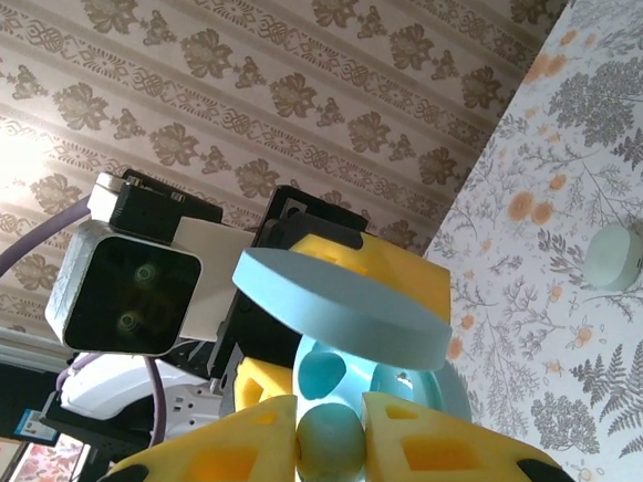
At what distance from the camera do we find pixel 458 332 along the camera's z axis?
1.870 feet

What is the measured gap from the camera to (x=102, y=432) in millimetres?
439

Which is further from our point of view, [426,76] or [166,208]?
[426,76]

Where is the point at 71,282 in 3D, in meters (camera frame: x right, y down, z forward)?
(-0.082, 0.014, 0.141)

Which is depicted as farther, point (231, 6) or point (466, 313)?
point (231, 6)

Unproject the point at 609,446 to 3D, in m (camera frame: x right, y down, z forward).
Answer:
(0.239, 0.170, 0.349)

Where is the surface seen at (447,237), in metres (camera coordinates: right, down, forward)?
(0.197, -0.006, 0.673)

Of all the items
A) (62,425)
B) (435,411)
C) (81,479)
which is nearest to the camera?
(435,411)

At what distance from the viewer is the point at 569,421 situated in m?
0.386

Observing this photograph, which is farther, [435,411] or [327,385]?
[327,385]

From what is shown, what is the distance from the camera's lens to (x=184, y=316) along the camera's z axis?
166 millimetres

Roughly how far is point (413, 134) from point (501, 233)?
0.244 meters

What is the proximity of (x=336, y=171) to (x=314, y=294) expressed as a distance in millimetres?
654

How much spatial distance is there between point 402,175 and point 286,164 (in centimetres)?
19.9

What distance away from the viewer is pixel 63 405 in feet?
1.396

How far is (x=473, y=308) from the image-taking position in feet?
1.839

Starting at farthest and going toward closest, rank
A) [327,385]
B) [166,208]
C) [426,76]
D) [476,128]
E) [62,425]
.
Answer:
1. [476,128]
2. [426,76]
3. [62,425]
4. [166,208]
5. [327,385]

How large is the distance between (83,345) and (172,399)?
352 mm

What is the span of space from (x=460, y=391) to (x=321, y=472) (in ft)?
0.126

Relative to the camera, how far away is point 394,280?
0.422ft

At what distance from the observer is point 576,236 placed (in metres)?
0.453

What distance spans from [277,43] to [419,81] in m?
0.229

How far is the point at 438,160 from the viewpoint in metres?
0.741
